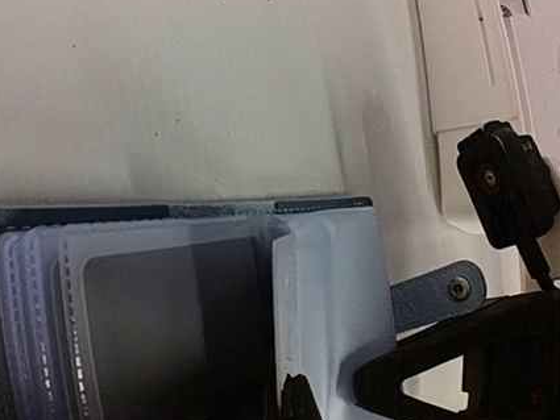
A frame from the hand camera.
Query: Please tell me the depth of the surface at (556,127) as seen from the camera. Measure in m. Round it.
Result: 0.58 m
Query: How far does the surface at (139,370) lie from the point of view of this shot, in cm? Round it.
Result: 8 cm
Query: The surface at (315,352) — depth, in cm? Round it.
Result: 13 cm
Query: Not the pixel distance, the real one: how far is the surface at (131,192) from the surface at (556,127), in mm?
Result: 667 mm
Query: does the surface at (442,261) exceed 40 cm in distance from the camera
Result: no
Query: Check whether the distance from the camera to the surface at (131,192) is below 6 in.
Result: yes
